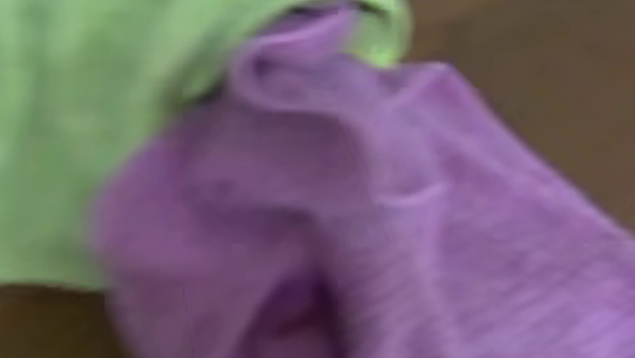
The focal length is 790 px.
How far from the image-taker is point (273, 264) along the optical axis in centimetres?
26.0

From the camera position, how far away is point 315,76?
26.9cm

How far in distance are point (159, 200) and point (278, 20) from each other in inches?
2.97

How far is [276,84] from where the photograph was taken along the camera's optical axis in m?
0.264

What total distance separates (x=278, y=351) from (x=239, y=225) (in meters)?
0.045

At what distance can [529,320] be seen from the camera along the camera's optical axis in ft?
0.974

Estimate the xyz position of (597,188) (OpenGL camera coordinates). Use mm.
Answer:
(111, -4, -344)

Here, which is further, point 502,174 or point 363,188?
point 502,174

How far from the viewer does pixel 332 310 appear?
26.8 cm

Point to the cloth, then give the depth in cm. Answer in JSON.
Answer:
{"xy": [402, 337], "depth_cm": 26.3}

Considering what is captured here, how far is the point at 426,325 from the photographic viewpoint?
26.8 cm

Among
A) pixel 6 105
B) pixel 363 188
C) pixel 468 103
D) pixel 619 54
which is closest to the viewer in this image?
pixel 363 188

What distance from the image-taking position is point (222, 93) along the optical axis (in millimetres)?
272

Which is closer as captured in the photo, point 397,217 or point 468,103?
point 397,217

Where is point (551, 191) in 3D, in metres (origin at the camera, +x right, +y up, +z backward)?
(0.090, -0.005, -0.333)

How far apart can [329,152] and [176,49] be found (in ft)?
0.213

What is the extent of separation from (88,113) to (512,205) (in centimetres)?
16.8

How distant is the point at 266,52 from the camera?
10.50 inches
